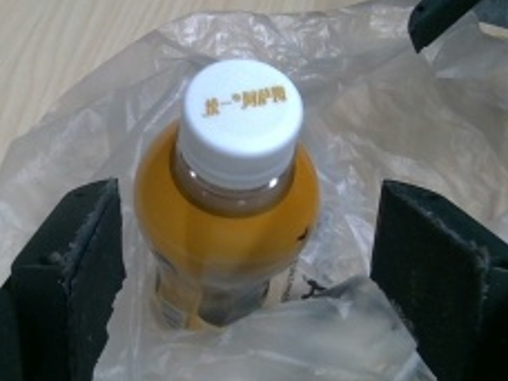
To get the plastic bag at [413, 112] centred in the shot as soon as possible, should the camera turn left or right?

Right

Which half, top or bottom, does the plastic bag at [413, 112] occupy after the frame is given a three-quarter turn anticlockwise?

Bottom

